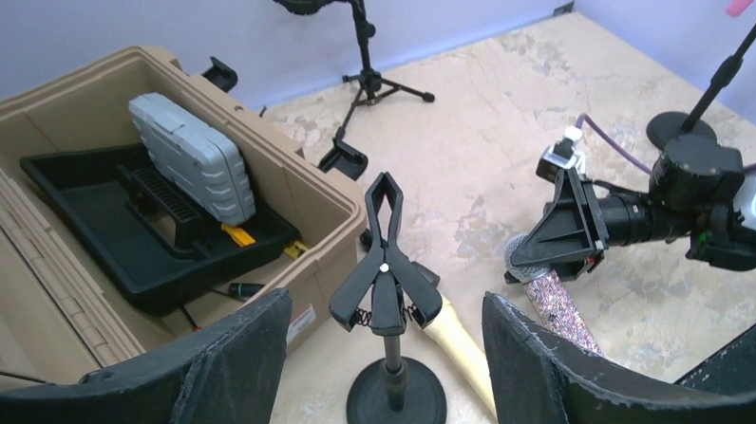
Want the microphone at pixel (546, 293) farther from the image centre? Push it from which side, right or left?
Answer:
left
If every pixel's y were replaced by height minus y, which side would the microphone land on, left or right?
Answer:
right
